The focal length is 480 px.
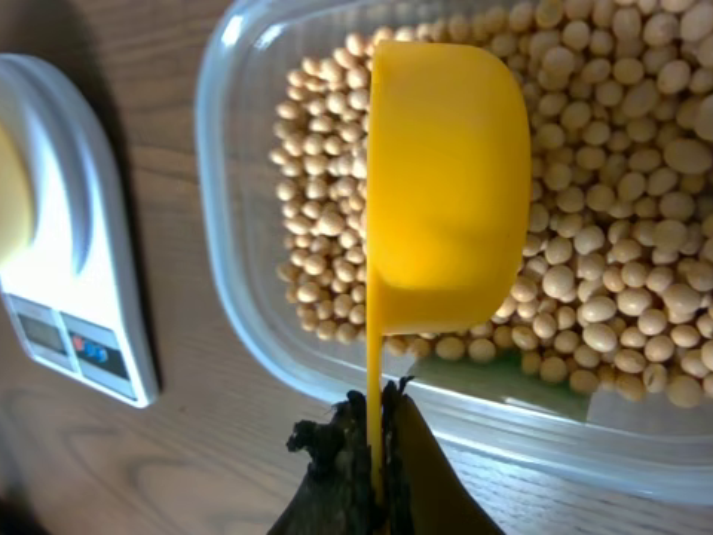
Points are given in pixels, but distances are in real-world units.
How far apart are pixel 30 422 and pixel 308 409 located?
0.369m

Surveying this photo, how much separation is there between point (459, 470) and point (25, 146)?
0.277 metres

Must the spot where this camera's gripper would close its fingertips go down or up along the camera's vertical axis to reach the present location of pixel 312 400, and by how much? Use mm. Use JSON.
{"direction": "down", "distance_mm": 35}

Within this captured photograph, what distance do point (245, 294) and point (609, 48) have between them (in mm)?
119

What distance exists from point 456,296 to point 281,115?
87 mm

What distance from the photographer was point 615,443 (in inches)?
4.20

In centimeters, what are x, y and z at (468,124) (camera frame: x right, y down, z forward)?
(2.1, -2.7, 9.1)

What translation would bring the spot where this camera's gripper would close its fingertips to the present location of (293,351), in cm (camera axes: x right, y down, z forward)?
(-2.1, -0.8, 5.7)

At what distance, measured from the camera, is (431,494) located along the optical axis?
0.063 metres

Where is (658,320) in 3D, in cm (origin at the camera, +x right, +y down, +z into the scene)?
(7.0, 1.2, 11.0)

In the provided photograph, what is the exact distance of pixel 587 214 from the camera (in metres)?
0.119

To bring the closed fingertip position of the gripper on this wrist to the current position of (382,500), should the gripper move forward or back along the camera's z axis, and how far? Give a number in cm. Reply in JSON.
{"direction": "back", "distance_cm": 2.9}

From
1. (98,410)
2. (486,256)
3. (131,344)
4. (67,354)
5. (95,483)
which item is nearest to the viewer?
(486,256)

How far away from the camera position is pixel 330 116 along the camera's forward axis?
145 millimetres

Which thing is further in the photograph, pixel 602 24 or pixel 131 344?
pixel 131 344

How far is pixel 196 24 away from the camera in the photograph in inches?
8.91

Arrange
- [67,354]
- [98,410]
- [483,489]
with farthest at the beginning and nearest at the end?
[98,410]
[67,354]
[483,489]

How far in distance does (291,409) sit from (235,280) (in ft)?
0.429

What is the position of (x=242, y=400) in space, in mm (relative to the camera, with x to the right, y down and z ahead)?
(-66, 78, 284)

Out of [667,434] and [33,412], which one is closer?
[667,434]

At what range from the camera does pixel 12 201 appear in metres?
0.261

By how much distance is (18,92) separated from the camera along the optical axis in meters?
0.255

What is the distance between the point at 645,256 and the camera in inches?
4.46

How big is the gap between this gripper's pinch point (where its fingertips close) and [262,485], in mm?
232

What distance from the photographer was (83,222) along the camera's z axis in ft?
0.889

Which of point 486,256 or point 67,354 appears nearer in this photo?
point 486,256

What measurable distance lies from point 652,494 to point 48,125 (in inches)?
11.76
